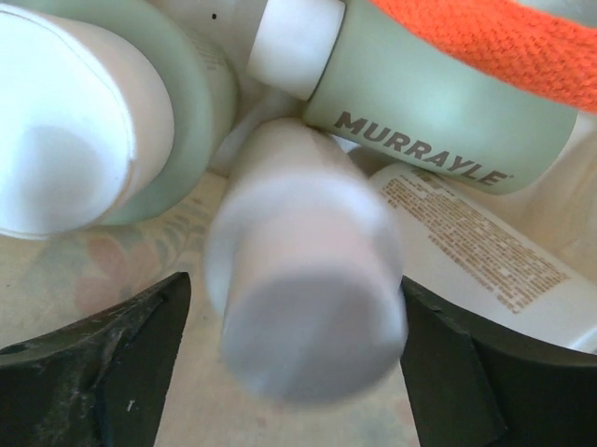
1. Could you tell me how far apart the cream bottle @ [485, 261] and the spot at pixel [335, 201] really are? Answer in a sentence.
A straight line from the cream bottle @ [485, 261] to the spot at pixel [335, 201] would be 3.8 inches long.
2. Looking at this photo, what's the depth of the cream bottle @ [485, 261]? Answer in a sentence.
The cream bottle @ [485, 261] lies at roughly 6.4 inches from the camera.
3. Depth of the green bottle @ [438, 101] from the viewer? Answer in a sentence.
Relative to the camera, the green bottle @ [438, 101] sits at a depth of 6.5 inches.
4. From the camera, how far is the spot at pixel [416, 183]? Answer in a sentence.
From the look of it, the spot at pixel [416, 183] is 7.9 inches from the camera.
